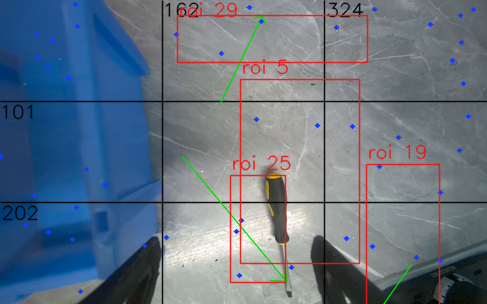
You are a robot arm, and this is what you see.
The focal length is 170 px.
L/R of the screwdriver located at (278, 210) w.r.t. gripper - right
